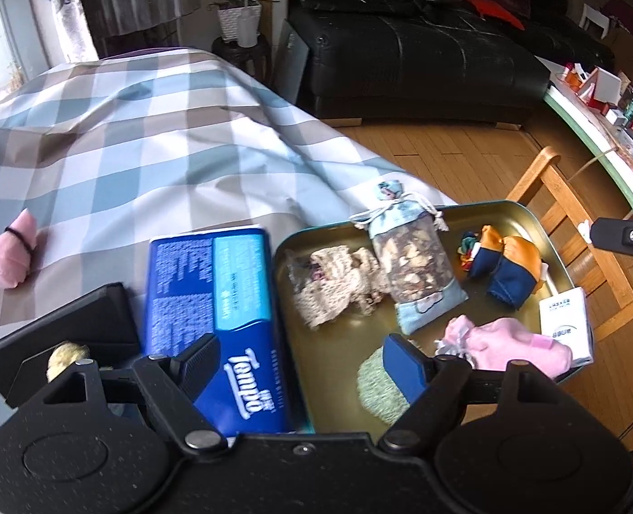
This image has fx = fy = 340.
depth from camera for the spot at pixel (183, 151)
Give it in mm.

Estimated at 382 mm.

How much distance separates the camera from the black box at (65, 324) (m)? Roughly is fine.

About 0.21 m from the camera.

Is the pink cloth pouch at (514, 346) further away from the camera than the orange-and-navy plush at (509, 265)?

no

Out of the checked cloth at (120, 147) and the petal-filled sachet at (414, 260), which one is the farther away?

Looks like the checked cloth.

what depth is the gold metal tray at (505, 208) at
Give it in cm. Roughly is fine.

Its depth is about 34 cm.

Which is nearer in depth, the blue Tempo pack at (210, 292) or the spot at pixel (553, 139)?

That would be the blue Tempo pack at (210, 292).

